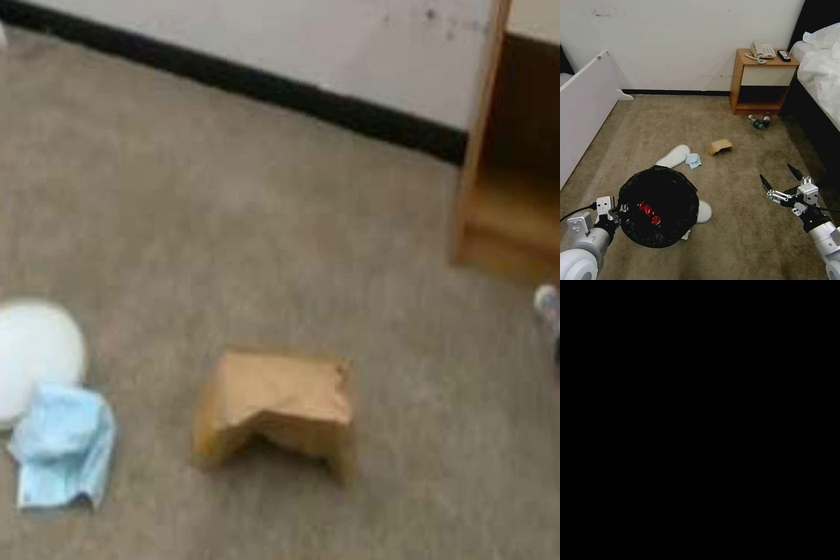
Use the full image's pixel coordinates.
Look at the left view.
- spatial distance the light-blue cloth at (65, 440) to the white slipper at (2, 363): 11 cm
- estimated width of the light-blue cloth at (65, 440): 10 cm
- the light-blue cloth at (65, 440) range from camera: 69 cm
